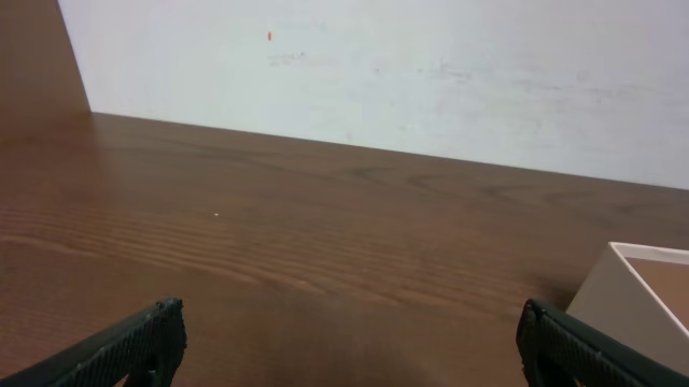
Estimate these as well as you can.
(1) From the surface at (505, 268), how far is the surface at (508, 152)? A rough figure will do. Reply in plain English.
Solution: About 0.28 m.
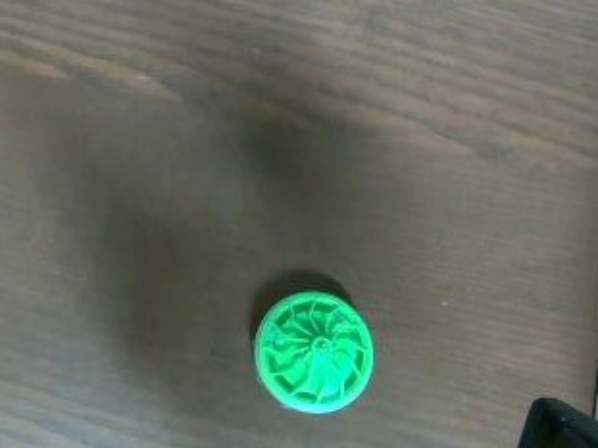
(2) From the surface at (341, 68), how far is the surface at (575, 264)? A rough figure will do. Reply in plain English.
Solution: About 0.16 m.
